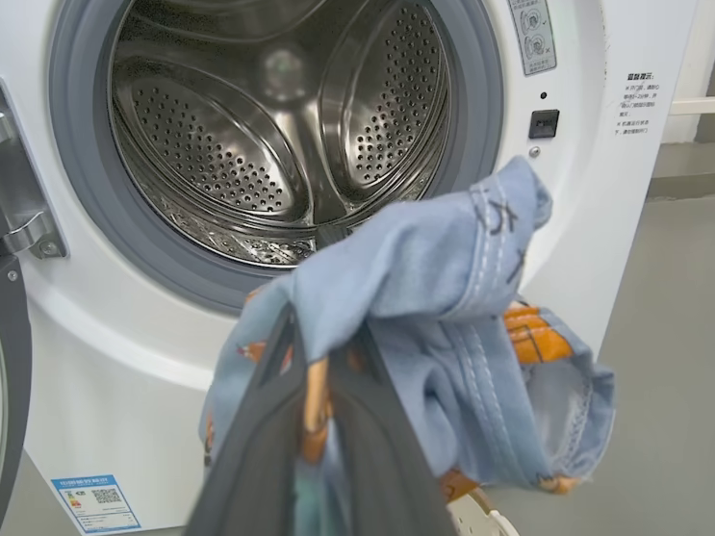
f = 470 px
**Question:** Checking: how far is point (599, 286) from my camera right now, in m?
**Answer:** Close to 0.43 metres.

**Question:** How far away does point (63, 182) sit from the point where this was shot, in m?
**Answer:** It's about 0.33 metres away.

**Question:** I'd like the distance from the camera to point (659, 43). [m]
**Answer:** Somewhere near 0.32 metres.

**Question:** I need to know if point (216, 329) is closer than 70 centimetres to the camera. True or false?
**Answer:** True.

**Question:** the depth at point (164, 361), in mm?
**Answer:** Depth: 423 millimetres.

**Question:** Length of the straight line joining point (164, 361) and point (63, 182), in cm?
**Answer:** They're about 18 centimetres apart.

